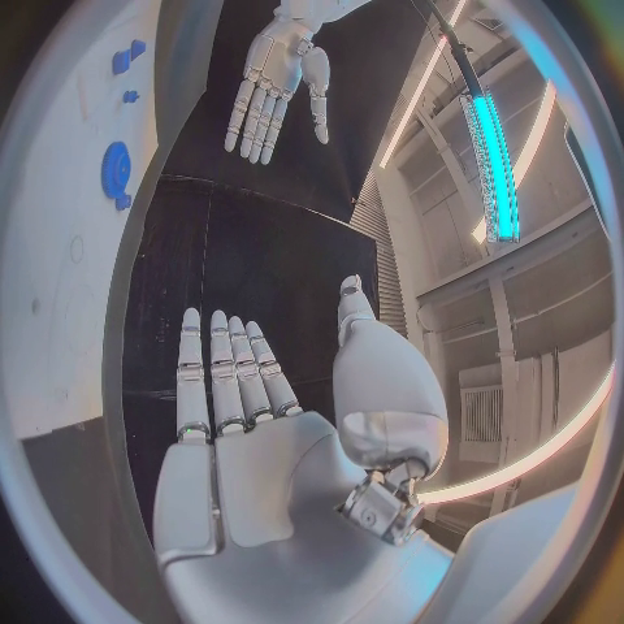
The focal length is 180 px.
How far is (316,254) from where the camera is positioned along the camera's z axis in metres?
0.99

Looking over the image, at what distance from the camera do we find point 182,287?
644mm

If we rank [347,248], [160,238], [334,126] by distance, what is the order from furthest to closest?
[347,248]
[334,126]
[160,238]

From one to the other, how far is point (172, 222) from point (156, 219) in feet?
0.26

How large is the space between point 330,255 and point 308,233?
0.17m

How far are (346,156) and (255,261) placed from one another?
72.1 centimetres

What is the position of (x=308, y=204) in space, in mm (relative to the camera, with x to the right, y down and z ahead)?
(18, -538, 1032)

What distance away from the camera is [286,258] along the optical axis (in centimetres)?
88.9

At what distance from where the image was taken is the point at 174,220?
63.2 cm

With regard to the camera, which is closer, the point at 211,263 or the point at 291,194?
the point at 211,263

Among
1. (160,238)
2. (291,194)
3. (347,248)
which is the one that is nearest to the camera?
(160,238)

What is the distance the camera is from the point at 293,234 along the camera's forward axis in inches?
36.80

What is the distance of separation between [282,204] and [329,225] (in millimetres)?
331

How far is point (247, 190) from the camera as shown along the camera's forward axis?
2.721 ft

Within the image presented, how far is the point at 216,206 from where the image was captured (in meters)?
0.74

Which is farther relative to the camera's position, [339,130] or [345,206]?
[345,206]

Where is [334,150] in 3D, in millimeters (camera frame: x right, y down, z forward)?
(162, -724, 822)

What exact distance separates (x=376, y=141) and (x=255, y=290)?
1006 mm

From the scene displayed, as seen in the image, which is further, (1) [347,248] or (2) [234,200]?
(1) [347,248]

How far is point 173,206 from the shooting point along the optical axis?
2.063 ft

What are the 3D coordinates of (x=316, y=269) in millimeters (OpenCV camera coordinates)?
(60, -187, 973)

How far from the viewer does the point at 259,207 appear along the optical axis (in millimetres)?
855

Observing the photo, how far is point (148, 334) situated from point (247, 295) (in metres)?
0.46
